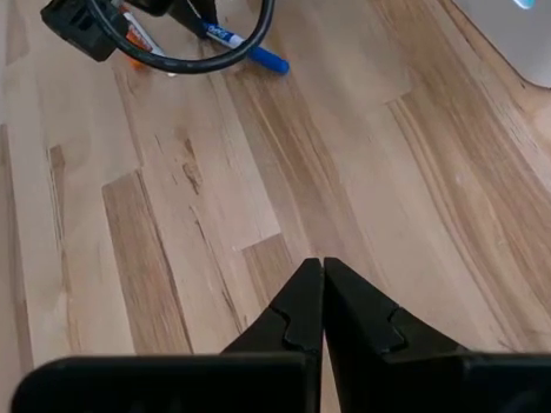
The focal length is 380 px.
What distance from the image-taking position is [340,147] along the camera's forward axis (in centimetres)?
27.2

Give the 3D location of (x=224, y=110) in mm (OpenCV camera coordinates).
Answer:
(-41, -78, 310)

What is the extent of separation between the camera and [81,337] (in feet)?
0.953

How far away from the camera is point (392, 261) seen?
0.787ft

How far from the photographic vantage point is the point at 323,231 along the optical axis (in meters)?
0.258

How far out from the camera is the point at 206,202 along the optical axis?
291 millimetres

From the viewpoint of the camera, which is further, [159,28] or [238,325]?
[159,28]

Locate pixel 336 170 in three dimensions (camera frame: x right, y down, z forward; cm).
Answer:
(4.3, -2.6, 26.8)

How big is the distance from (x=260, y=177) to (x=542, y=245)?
18.6cm

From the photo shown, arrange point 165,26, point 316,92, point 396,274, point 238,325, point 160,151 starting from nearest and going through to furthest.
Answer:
1. point 396,274
2. point 238,325
3. point 316,92
4. point 160,151
5. point 165,26

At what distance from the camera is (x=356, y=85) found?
0.282 meters

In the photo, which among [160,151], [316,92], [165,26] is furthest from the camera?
[165,26]

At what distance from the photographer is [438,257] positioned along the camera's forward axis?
233 mm

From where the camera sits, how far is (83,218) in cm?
32.1

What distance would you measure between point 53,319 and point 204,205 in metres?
0.150

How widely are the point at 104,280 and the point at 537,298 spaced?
0.970 ft

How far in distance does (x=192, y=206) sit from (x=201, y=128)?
65 millimetres

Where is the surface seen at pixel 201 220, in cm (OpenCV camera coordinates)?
(-5.5, 1.1, 28.8)

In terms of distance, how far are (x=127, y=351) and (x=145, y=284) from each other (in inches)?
1.90

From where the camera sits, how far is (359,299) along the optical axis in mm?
76

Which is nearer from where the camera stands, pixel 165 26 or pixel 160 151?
pixel 160 151

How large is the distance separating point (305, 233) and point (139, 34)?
24.7 centimetres

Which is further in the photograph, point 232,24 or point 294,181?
point 232,24
